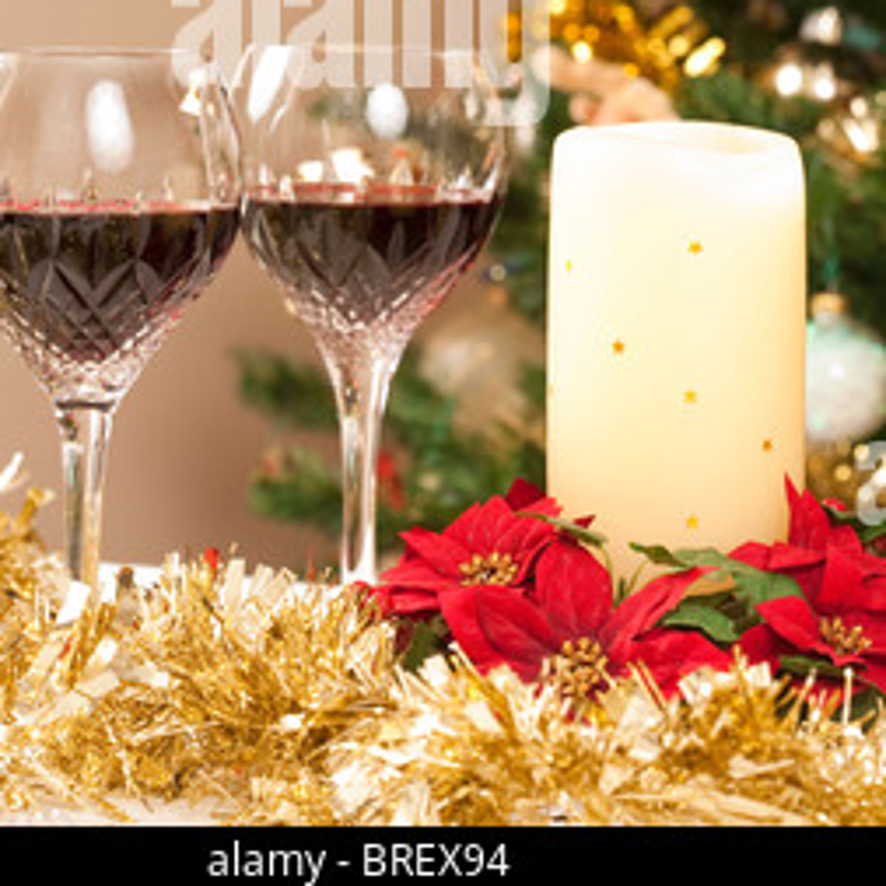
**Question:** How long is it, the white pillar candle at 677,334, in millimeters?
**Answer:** 136 millimeters

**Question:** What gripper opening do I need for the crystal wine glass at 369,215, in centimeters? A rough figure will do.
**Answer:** 9 centimeters

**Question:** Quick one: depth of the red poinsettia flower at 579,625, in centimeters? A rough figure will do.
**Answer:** 102 centimeters

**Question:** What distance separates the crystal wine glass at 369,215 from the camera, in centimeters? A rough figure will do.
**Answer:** 118 centimeters

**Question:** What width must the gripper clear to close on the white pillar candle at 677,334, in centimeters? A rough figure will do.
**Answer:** 8 centimeters

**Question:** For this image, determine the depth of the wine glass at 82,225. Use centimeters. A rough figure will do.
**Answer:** 110 centimeters

